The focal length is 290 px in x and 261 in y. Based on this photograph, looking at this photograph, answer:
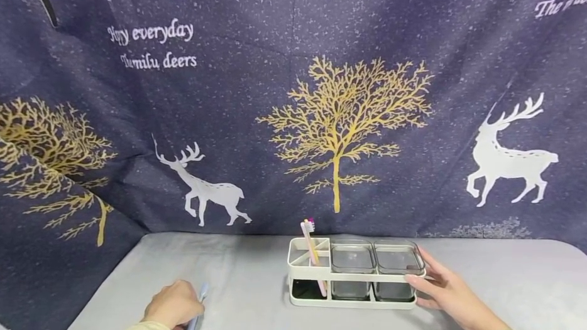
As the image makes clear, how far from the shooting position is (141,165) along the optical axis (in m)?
0.605

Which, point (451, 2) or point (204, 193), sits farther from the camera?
point (204, 193)

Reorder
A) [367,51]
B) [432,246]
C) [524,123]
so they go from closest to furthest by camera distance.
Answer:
[367,51] → [524,123] → [432,246]

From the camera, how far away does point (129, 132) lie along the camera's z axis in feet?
1.824

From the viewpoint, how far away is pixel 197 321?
0.489 m

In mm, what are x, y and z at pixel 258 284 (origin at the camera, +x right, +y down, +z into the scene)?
(-69, 264, 564)

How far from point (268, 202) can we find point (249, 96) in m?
0.245

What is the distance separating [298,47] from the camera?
407 mm

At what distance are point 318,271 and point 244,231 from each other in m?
0.262

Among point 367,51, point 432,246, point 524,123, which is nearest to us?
point 367,51

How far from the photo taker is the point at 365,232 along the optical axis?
674 mm

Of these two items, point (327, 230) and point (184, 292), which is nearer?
point (184, 292)

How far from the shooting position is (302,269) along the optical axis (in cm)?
47.0

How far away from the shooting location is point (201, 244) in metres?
0.682

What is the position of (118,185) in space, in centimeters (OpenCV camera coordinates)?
(-35.2, 4.7, 58.8)

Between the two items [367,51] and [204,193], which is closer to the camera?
[367,51]

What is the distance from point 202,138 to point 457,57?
424mm

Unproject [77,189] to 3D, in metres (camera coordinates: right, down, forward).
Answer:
(-0.318, 0.041, 0.432)

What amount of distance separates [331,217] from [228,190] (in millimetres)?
237

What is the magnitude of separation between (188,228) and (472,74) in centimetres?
64.4

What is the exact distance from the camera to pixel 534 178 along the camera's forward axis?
57.2cm

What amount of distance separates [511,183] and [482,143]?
0.123m

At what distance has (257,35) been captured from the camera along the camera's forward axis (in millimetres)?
399
